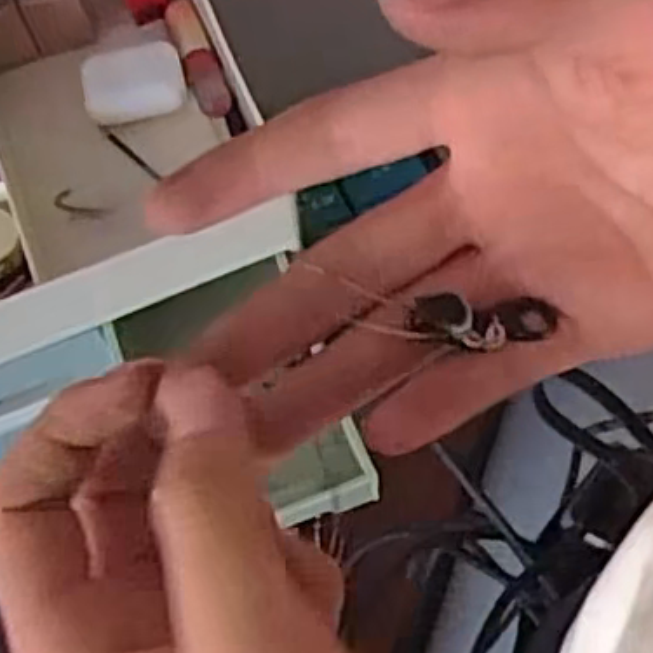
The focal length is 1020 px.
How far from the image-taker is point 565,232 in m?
0.22

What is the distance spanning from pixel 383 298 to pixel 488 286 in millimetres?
24

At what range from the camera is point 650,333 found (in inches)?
8.87

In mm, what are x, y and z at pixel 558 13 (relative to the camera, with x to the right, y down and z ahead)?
(43, -58, 181)

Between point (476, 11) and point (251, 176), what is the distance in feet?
0.21

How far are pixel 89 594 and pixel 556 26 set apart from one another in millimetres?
140

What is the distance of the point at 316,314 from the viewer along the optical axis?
0.719ft

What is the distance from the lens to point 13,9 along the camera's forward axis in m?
0.52

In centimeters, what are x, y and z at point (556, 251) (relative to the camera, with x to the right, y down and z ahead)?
(5.1, -1.7, 22.2)

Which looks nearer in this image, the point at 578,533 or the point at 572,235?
the point at 572,235

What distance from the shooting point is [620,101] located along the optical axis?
7.96 inches

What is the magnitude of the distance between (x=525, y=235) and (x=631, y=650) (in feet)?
0.65

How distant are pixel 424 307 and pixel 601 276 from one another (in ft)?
0.14

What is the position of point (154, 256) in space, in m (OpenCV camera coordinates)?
(-0.078, -0.032, 0.469)

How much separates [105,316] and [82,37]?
0.17m

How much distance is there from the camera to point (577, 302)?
22.4 centimetres

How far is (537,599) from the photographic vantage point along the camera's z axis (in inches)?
18.50

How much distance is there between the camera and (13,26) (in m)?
0.53

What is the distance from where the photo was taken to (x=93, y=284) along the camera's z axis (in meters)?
0.47
